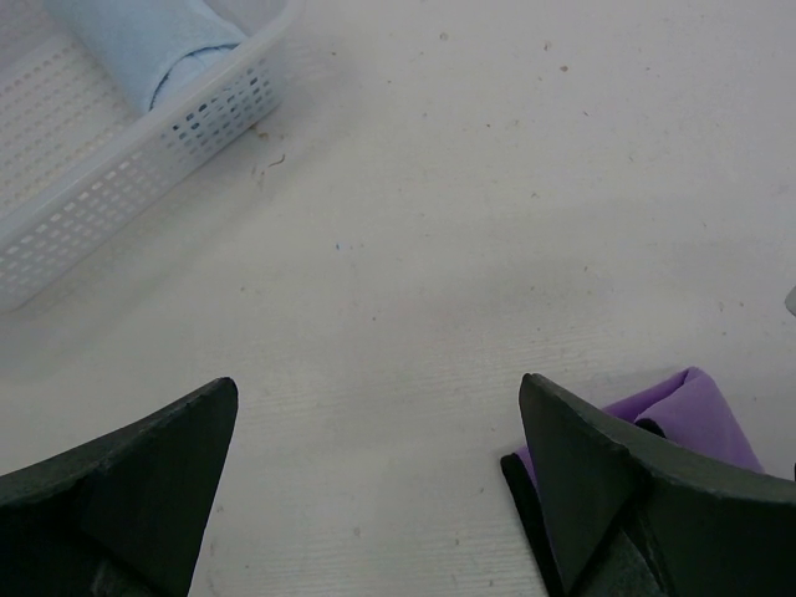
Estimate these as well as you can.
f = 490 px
the light blue towel at (153, 44) camera range: 33.6 cm
the white basket at (83, 162) L/R: left
the light blue towel at (153, 44) left-right relation to gripper: left
